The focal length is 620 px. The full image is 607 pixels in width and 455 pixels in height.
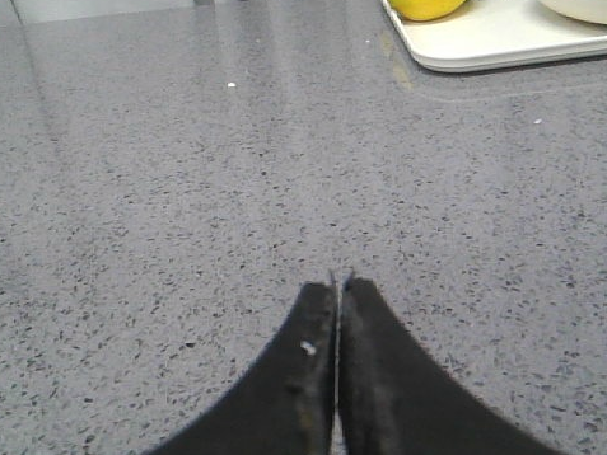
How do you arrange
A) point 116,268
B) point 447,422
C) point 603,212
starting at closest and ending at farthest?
point 447,422
point 603,212
point 116,268

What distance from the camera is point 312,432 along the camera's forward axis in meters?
0.074

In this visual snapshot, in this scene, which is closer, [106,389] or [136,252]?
[106,389]

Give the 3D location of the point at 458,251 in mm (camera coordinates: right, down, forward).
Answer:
(58, 9, 232)

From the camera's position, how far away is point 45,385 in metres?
0.209

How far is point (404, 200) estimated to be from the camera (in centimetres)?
26.9

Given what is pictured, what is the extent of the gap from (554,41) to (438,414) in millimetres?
417

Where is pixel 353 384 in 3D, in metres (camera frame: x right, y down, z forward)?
(0.008, 0.025, 0.101)

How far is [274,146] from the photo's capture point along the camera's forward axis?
0.337 metres

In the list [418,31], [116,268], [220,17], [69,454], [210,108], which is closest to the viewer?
[69,454]

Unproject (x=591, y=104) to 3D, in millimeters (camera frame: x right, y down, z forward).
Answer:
(156, -66, 329)

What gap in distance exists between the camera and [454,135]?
0.317m

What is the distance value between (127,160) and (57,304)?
0.397ft

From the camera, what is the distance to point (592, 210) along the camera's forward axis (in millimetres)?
241

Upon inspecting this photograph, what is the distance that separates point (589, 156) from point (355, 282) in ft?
0.670

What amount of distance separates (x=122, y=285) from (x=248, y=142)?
0.413 ft

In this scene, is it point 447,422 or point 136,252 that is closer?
point 447,422

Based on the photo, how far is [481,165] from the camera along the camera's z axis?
28.5 centimetres

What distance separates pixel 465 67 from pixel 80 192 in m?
0.239

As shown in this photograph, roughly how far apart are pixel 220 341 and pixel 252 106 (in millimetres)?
213

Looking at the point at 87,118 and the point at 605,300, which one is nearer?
the point at 605,300

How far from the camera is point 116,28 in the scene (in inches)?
24.17

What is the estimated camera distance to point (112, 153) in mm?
359
